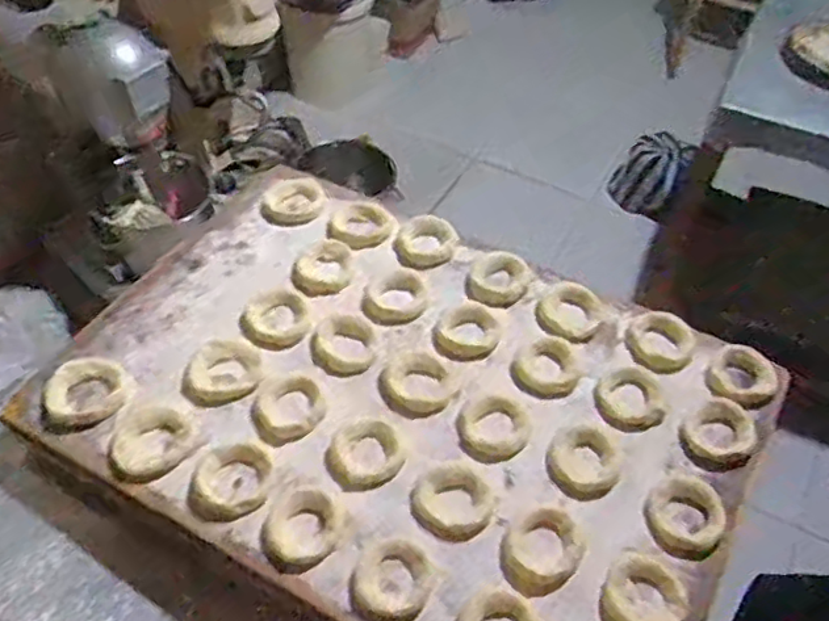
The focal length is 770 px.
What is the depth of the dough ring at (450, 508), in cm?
62.0
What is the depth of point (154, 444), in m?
0.643
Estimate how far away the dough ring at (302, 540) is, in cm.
59.9
